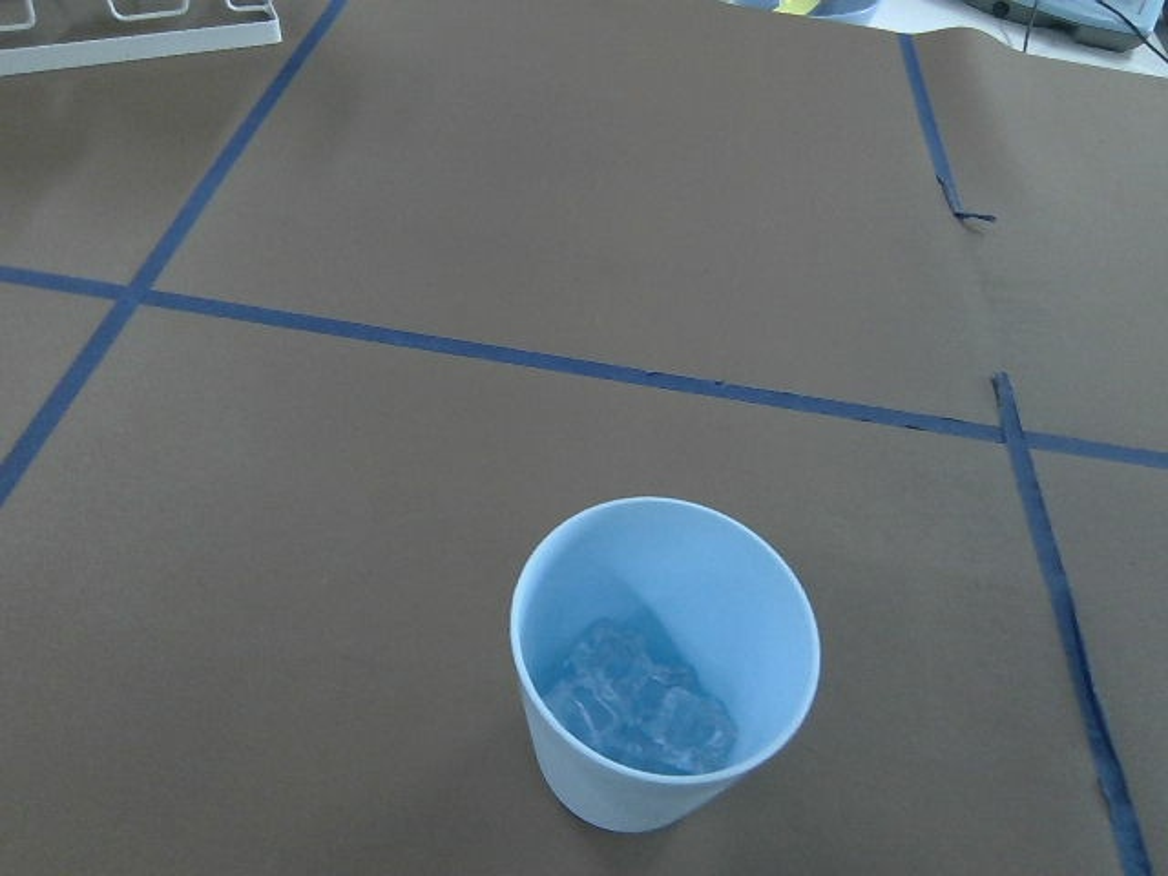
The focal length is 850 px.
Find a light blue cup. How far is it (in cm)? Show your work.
Position in the image: (603, 791)
Opposite edges: (521, 692), (816, 621)
Apparent span = sqrt((816 - 521)^2 + (692 - 621)^2) = 303 px
Actual span ≈ 7.7 cm
Distance from the camera = focal length * actual span / apparent span = 850 * 7.7 / 303 = 21.6 cm
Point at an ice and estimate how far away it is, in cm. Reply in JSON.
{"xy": [639, 701], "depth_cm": 25.5}
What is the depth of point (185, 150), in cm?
45.4
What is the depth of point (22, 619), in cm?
28.5
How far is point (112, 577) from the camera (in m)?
0.297
